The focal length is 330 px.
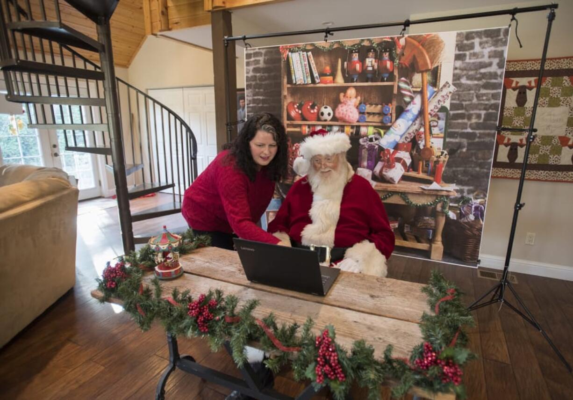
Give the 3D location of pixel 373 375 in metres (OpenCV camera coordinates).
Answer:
(0.21, 0.43, 0.81)

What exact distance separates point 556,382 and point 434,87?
1757mm

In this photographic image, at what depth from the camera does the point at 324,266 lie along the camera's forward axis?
1452 millimetres

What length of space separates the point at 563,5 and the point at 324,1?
175cm

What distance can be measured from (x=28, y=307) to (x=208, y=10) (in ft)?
8.51

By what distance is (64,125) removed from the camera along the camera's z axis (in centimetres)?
280

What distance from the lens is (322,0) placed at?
257 cm

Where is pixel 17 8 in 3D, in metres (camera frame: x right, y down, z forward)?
(-2.08, -1.48, 2.55)

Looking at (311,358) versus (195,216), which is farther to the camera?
(195,216)

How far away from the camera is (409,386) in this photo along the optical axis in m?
0.80

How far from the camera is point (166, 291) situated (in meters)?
1.25

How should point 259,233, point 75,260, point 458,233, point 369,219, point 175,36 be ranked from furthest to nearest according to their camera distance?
point 175,36
point 75,260
point 458,233
point 369,219
point 259,233

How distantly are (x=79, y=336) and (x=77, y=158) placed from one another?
425 centimetres

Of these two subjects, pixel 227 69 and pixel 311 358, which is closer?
pixel 311 358

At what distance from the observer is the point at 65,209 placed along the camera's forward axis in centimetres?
242

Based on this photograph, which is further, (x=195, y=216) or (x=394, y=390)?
(x=195, y=216)

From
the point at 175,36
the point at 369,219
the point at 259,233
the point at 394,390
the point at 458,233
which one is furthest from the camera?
the point at 175,36

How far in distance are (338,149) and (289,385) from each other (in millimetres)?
1244

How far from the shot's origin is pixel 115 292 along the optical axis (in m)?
1.25

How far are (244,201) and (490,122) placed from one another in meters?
1.57

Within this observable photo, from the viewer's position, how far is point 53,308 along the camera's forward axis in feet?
7.82

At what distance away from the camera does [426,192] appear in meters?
2.20

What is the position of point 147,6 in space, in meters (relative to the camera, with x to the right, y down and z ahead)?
(-1.31, -1.83, 3.12)
